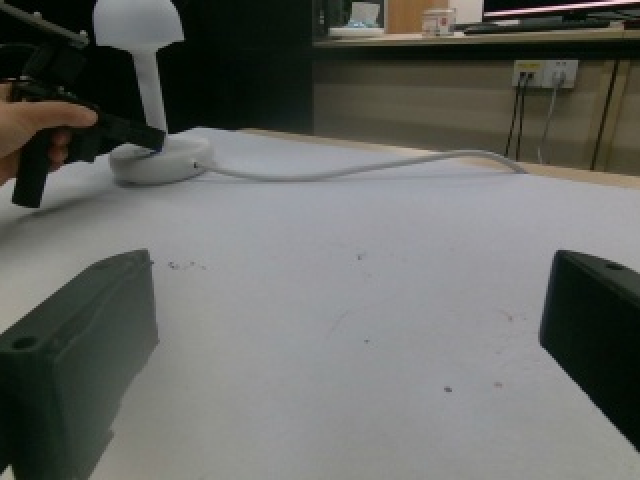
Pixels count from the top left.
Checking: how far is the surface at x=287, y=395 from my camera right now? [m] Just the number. 0.190
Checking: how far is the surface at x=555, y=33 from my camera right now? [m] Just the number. 1.293
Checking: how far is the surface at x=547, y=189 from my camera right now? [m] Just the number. 0.388
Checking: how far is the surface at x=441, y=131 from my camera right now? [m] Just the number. 1.612
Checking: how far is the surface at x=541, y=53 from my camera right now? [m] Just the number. 1.340
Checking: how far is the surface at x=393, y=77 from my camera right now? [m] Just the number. 1.655
